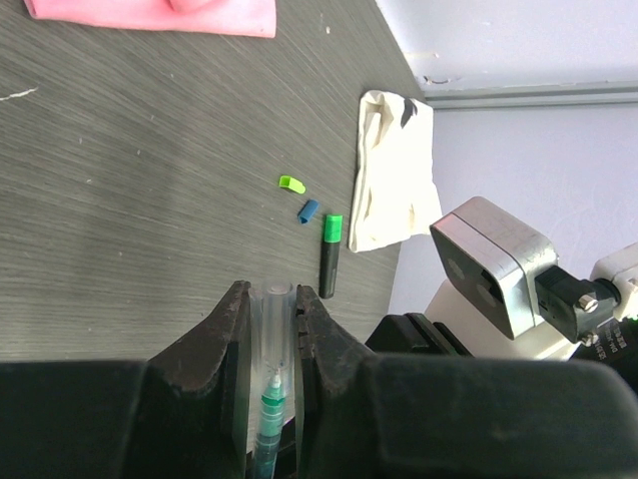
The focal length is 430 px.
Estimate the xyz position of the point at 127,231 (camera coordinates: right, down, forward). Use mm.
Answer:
(-131, -5, 285)

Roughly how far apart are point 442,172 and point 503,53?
223 millimetres

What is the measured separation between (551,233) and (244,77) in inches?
23.27

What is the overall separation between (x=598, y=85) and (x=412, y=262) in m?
0.405

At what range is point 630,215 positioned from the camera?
0.701m

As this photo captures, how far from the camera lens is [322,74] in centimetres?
48.7

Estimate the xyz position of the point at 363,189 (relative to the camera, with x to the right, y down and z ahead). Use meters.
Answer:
(0.058, -0.067, 0.598)

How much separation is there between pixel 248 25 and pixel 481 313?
0.294 metres

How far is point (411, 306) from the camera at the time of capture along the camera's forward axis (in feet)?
2.621

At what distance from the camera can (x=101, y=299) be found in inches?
10.76

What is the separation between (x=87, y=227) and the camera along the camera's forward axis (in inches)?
10.17

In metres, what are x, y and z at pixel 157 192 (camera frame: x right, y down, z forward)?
(-0.117, -0.034, 0.304)

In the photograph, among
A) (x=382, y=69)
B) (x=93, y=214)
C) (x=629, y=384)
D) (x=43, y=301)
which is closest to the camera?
(x=629, y=384)

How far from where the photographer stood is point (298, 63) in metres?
0.444

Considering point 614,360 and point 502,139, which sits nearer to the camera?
point 614,360

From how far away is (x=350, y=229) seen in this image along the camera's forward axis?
602 mm

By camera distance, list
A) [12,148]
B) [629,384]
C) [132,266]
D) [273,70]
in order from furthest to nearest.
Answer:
[273,70] > [132,266] > [12,148] > [629,384]

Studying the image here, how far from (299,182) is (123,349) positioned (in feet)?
0.785

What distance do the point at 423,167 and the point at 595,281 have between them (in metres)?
0.608

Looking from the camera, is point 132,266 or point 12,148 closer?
point 12,148

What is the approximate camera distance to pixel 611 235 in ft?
2.317

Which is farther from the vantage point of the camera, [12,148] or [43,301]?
[43,301]

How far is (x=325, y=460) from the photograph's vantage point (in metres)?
0.060
